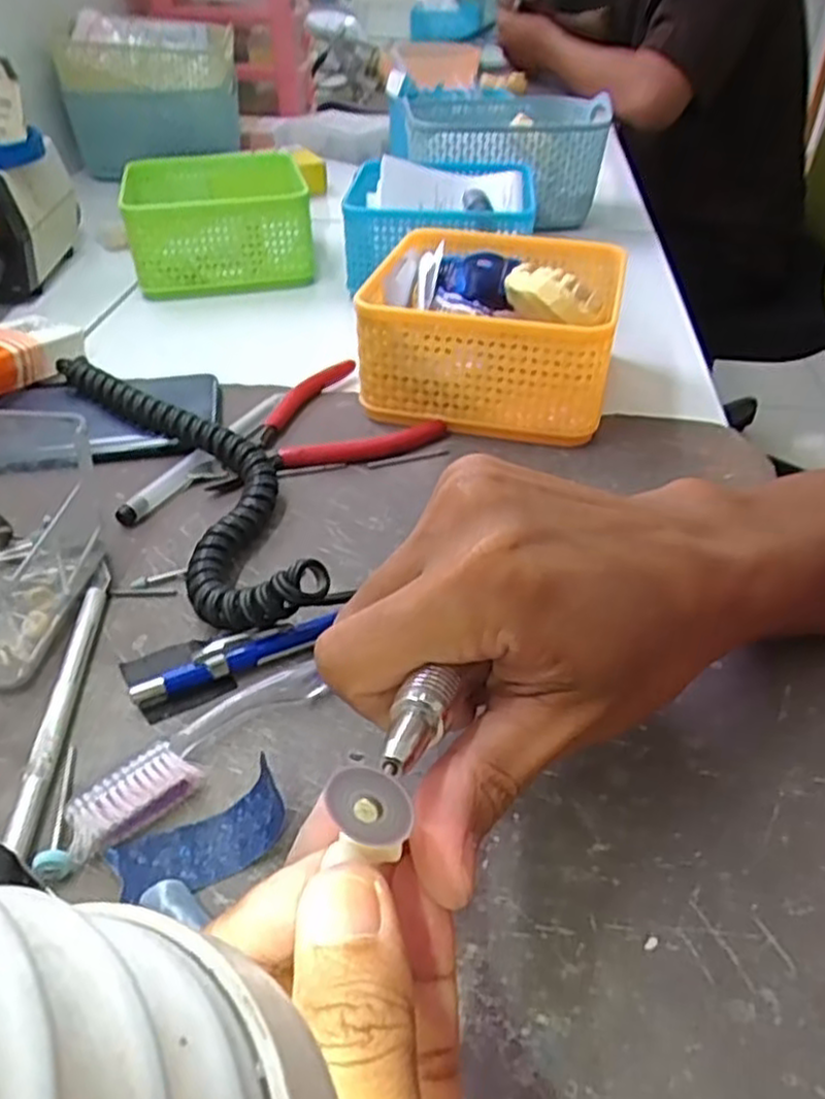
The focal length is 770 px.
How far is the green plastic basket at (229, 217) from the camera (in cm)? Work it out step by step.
Endpoints: (122, 223), (312, 223)
Physical size ≈ 14.4 cm
Size in the image = 312 - 122 = 190 px
Depth = focal length * physical size / size in the image = 770 * 14.4 / 190 = 58.4 cm
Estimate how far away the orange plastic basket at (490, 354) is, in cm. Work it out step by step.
Endpoints: (356, 338), (615, 338)
Physical size ≈ 14.7 cm
Size in the image = 615 - 356 = 259 px
Depth = focal length * physical size / size in the image = 770 * 14.7 / 259 = 43.7 cm
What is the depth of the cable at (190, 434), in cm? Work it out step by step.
Endpoints: (81, 356), (239, 632)
Physical size ≈ 14.6 cm
Size in the image = sqrt((239 - 81)^2 + (632 - 356)^2) = 318 px
Depth = focal length * physical size / size in the image = 770 * 14.6 / 318 = 35.4 cm
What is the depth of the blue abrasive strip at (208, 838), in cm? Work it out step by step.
Endpoints: (120, 896), (281, 795)
Physical size ≈ 5.5 cm
Size in the image = sqrt((281 - 120)^2 + (896 - 795)^2) = 190 px
Depth = focal length * physical size / size in the image = 770 * 5.5 / 190 = 22.3 cm
